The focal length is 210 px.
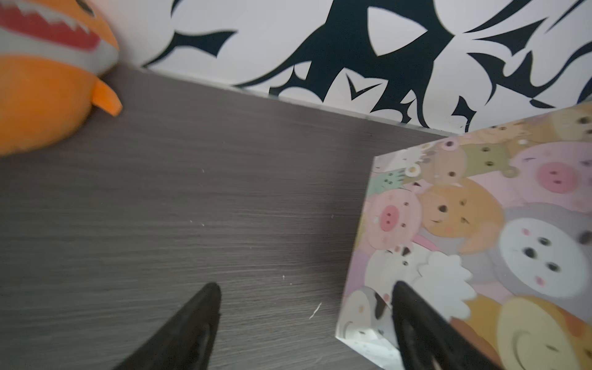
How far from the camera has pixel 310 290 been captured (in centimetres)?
27.3

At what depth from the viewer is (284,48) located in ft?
1.180

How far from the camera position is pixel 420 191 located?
21.9cm

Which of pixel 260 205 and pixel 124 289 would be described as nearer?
pixel 124 289

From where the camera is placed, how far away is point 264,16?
1.042ft

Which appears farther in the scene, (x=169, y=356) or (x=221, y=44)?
(x=221, y=44)

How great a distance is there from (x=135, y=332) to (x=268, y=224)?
168mm

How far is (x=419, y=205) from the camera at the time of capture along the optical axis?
0.210 metres

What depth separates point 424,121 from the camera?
1.777 feet

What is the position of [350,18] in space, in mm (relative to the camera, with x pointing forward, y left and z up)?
(330, -74, 237)

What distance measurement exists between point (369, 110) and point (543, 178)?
14.48 inches

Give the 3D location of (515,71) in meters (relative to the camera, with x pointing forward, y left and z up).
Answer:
(0.441, -0.452, 0.210)

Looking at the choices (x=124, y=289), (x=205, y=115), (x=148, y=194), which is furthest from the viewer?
(x=205, y=115)

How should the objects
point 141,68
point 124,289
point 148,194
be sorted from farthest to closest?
point 141,68
point 148,194
point 124,289

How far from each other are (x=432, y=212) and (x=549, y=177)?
0.082 meters

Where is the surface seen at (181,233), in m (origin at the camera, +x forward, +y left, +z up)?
(0.255, 0.150, -0.065)

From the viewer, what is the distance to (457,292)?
15.2cm

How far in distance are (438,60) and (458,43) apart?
0.037 metres

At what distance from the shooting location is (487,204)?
17.3 cm

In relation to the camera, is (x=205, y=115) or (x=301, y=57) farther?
(x=301, y=57)

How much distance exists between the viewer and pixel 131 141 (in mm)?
282

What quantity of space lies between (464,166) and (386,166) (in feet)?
0.285

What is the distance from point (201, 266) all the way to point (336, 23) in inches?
15.17
